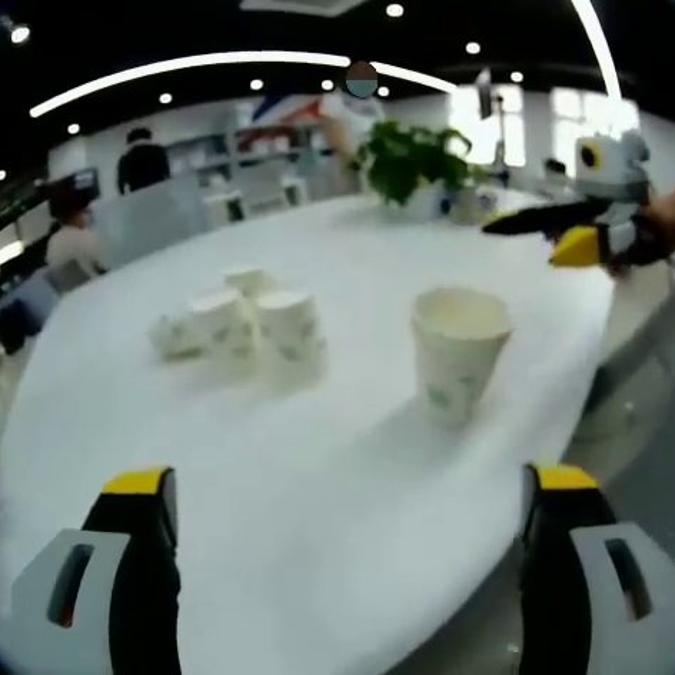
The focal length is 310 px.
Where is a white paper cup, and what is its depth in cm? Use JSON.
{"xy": [252, 281], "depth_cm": 33.2}
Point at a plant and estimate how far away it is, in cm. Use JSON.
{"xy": [401, 159], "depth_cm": 66.4}
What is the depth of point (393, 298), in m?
0.420
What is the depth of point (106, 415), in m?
0.267
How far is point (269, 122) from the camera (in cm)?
443.7
